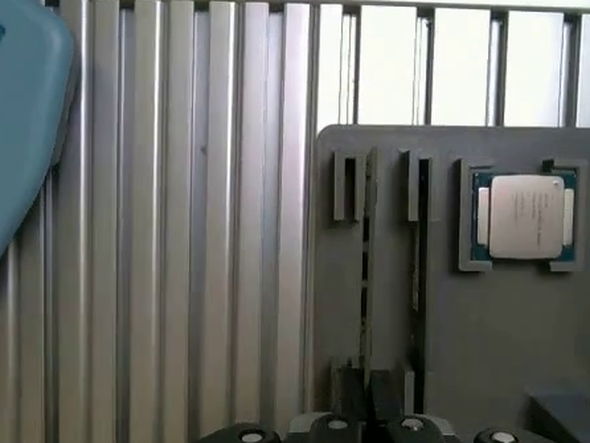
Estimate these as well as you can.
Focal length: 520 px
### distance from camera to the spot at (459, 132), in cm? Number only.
27.1

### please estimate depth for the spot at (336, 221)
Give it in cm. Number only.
27.7

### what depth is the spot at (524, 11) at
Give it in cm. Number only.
27.8

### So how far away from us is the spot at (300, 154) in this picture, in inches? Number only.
11.1

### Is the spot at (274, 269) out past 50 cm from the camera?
Nope

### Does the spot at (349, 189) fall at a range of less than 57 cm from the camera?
Yep

